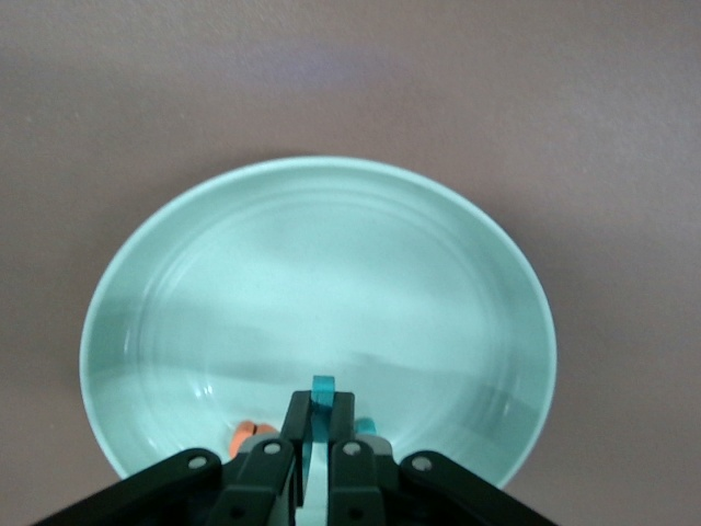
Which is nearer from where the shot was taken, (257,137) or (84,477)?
(257,137)

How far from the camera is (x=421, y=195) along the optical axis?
162mm

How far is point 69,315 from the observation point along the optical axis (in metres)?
0.191

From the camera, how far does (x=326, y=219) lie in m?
0.174

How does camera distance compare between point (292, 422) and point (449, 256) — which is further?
point (449, 256)

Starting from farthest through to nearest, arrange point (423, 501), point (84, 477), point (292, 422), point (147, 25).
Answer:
point (84, 477) > point (147, 25) > point (292, 422) > point (423, 501)

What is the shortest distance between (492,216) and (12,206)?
0.665 ft

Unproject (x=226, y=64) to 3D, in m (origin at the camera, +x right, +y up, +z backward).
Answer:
(-0.049, 0.077, -0.161)

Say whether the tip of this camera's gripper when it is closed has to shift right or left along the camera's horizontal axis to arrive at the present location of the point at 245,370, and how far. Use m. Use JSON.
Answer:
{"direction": "left", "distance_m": 0.039}

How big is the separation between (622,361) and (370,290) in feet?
0.443

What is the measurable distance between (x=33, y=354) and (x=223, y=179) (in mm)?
135

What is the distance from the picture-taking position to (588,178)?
0.181 meters

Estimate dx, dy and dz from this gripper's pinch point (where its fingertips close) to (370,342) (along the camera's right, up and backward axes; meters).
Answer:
(0.019, 0.024, -0.033)

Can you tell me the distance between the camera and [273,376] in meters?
0.200

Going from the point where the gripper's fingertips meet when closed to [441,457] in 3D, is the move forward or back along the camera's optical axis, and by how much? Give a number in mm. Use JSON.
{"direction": "back", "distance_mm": 52}

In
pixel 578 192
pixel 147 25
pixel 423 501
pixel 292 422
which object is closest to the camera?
pixel 423 501

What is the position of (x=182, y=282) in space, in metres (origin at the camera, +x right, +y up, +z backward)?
(-0.072, -0.007, -0.178)

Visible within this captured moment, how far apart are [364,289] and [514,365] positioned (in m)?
0.076

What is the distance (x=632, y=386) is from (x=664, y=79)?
14.6cm

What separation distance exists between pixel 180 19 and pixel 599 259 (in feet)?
0.662

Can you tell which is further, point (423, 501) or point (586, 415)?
point (586, 415)

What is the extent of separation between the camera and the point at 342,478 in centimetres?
10.5

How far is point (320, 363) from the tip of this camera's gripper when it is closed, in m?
0.038

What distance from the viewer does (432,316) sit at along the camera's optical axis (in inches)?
7.58

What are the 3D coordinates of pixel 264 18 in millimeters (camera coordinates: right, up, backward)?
(-33, 92, -157)

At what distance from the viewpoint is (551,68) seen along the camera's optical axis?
167 mm

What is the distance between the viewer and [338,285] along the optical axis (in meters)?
0.187
